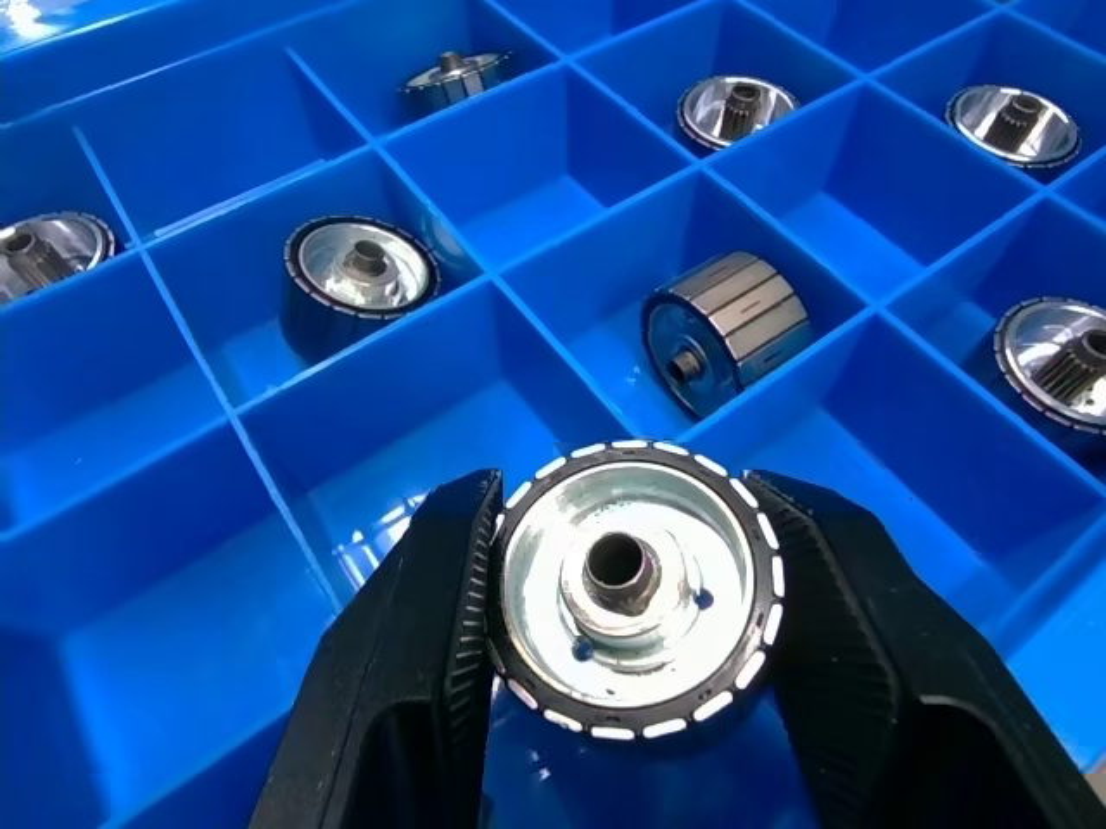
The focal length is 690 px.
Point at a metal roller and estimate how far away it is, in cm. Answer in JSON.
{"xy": [719, 329], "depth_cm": 13.2}
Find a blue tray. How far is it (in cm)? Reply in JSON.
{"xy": [194, 475], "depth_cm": 12.1}
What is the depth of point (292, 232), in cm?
15.6
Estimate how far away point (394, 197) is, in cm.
16.0
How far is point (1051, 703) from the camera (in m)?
0.09
